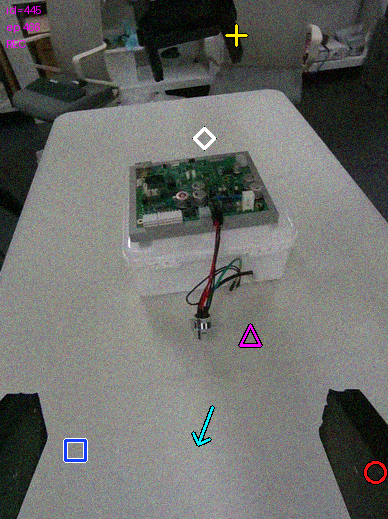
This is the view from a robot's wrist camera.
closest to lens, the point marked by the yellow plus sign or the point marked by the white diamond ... The point marked by the yellow plus sign.
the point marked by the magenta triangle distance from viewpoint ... 47 cm.
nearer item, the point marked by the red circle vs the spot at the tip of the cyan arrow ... The point marked by the red circle.
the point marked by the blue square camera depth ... 38 cm.
